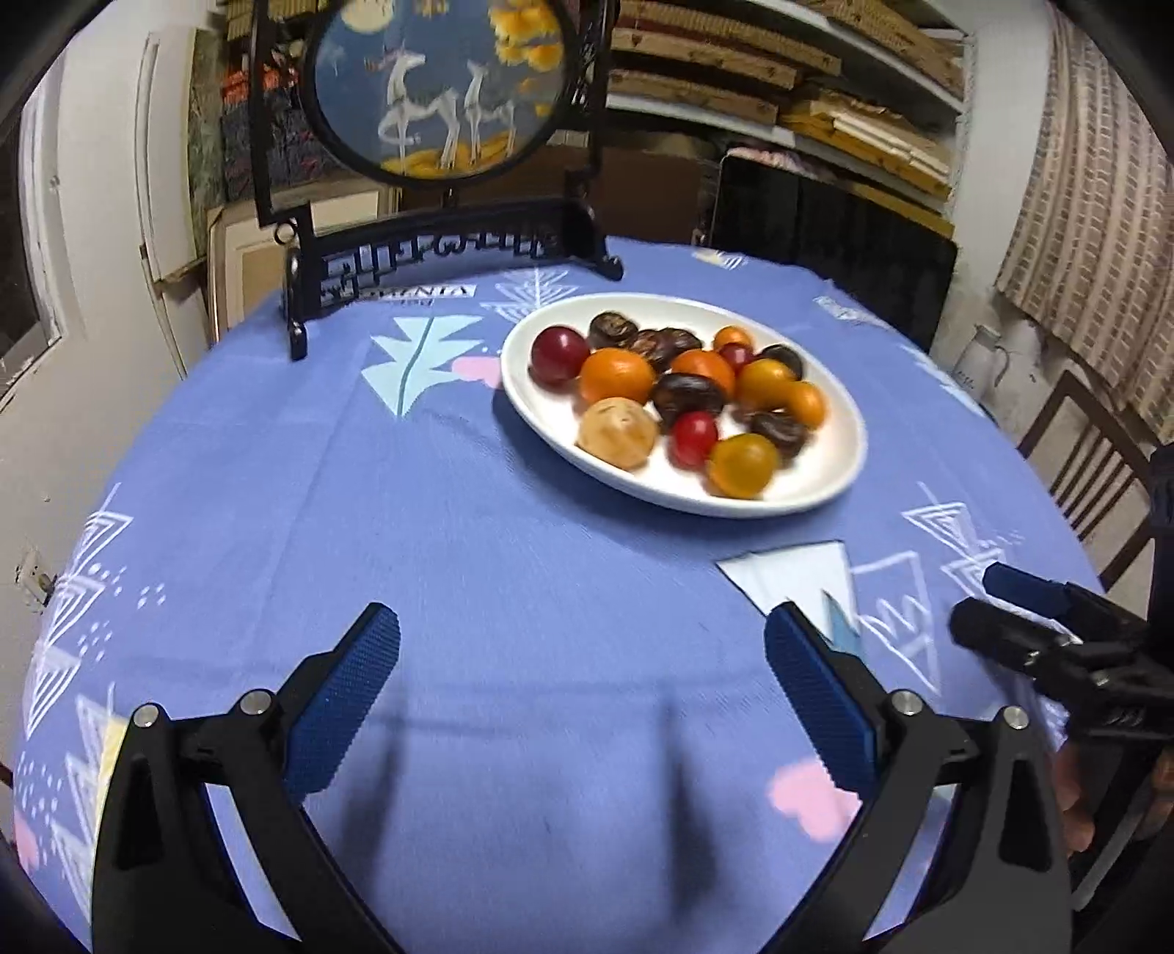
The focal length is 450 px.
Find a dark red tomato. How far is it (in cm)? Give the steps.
Location: (695, 432)
Edges: (677, 465), (706, 413)
Size in pixels = √((706 − 677)² + (465 − 413)²) = 60 px
Actual size ≈ 3.5 cm
Distance from the camera = focal length × actual size / size in pixels = 450 × 3.5 / 60 = 26.2 cm
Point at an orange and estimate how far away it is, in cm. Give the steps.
Location: (613, 372)
Edges: (579, 376), (656, 375)
Size in pixels = √((656 − 579)² + (376 − 375)²) = 77 px
Actual size ≈ 4.7 cm
Distance from the camera = focal length × actual size / size in pixels = 450 × 4.7 / 77 = 27.5 cm
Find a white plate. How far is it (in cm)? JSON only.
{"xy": [829, 461], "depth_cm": 26.6}
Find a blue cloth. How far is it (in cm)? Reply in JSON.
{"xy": [580, 759], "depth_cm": 14.7}
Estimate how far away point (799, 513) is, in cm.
25.1
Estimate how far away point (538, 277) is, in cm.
50.3
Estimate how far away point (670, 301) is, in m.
0.38
